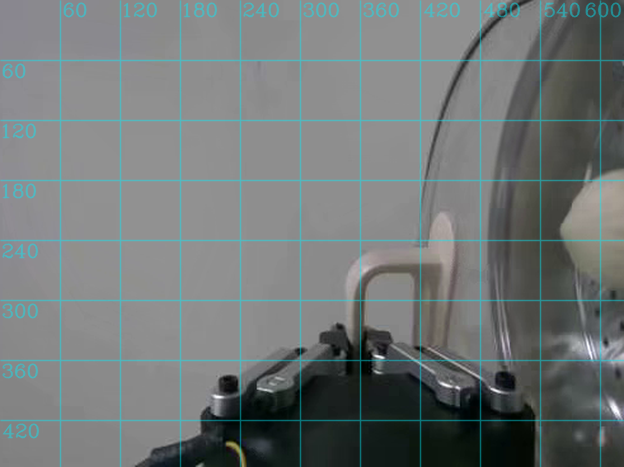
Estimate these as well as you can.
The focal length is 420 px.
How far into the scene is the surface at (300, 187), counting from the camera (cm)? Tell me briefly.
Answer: Around 52.3 centimetres.
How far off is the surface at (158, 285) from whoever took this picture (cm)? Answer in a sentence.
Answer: I'd estimate 55.4 centimetres.
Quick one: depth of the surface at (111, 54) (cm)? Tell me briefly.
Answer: 53.7 centimetres from the camera.
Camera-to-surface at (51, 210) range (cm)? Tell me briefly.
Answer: Maybe 56.2 centimetres.
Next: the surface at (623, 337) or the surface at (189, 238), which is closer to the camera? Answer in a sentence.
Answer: The surface at (623, 337) is closer to the camera.
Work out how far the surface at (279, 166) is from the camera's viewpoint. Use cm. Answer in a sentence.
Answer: It's about 52.4 centimetres away.
